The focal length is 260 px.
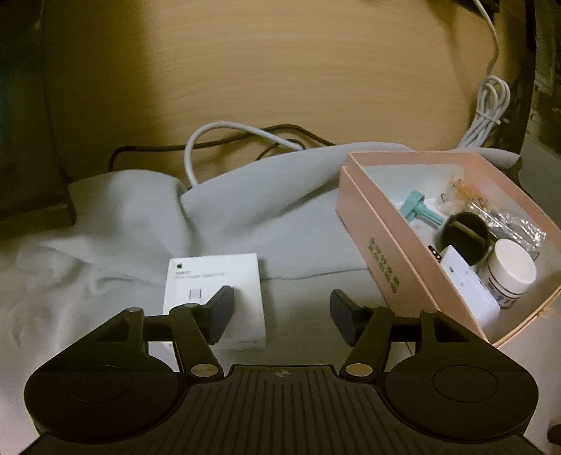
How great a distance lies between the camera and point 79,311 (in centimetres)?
17.8

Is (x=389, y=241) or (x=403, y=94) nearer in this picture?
(x=389, y=241)

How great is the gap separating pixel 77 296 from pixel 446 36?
523mm

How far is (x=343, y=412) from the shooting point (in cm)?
4.6

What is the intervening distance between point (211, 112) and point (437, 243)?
27.9 cm

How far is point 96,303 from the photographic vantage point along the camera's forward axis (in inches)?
7.45

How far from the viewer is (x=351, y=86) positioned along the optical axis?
0.27m

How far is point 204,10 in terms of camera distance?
191 millimetres

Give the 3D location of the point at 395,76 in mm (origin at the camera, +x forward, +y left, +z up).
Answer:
(269, -142, 188)

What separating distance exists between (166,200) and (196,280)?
7.7cm

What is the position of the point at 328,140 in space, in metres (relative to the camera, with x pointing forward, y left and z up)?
(0.317, -0.059, 0.109)

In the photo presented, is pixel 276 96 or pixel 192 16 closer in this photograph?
pixel 192 16

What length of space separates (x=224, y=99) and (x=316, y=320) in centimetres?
24.1

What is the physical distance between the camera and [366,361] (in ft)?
0.21

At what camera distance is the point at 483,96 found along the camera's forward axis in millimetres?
260

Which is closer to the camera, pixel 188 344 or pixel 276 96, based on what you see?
pixel 188 344

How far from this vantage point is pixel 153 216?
21.1 cm
